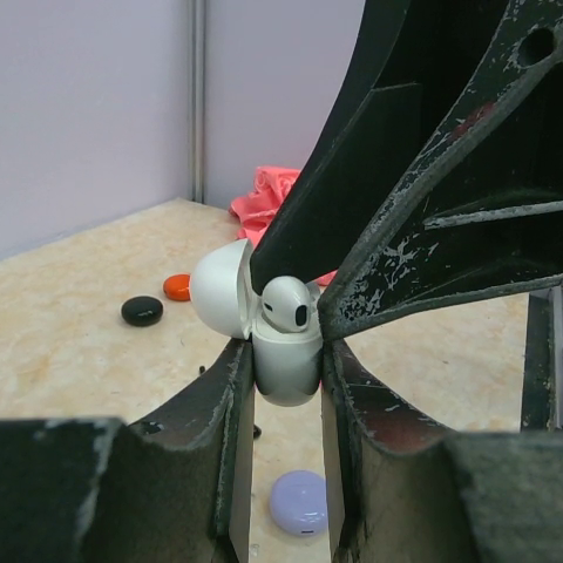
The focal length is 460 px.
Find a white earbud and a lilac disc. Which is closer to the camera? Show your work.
White earbud: pixel (285, 299), depth ~ 12.3 cm
Lilac disc: pixel (298, 493), depth ~ 33.8 cm
Depths: 12.3 < 33.8
Closer: white earbud
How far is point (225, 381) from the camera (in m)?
0.099
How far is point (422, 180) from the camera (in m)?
0.107
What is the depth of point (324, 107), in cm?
83.7
